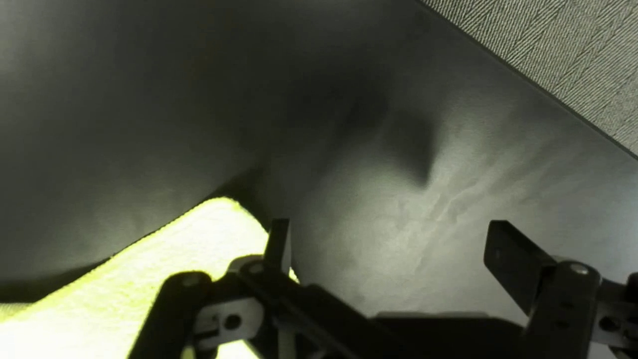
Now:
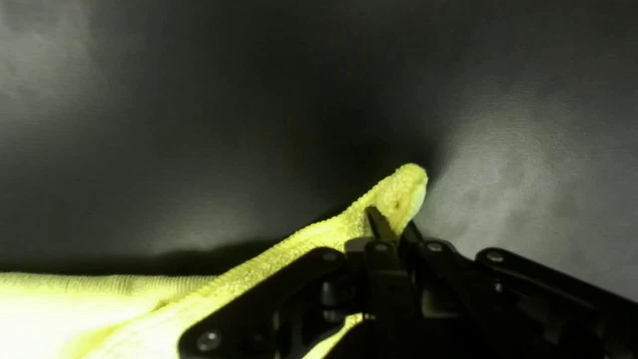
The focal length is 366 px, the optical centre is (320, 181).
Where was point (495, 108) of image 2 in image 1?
[284, 177]
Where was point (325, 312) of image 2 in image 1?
on the gripper
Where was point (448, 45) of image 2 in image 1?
[240, 124]
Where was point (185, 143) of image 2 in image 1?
[6, 186]
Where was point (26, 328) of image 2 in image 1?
out of view
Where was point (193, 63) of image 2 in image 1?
[10, 119]
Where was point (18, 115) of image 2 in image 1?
out of view
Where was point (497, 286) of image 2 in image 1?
on the gripper
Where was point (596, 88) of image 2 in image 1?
[364, 167]
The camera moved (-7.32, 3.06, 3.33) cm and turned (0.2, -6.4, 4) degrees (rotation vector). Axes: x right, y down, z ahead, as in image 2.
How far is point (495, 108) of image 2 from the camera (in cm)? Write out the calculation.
Same point in image 1: (284, 177)
Lens distortion: small
Corrected for the turn = (284, 177) rotated by (-0.2, 6.4, -4) degrees = (325, 179)
Parallax in x = 325 − 495 = -170 px
Pixels from centre = 325 − 320 = 5 px
Depth = (focal length × move right − pixels from centre × move ahead) / parallax = (366 × (-7.32) − 5 × 3.33) / (-170) = (-2679.12 − 16.65) / (-170) = -2695.77 / (-170) = 15.9 cm
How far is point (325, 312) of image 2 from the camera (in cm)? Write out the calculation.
Same point in image 1: it moves with the camera, so can't triangulate
Estimated depth ≈ 12.1 cm
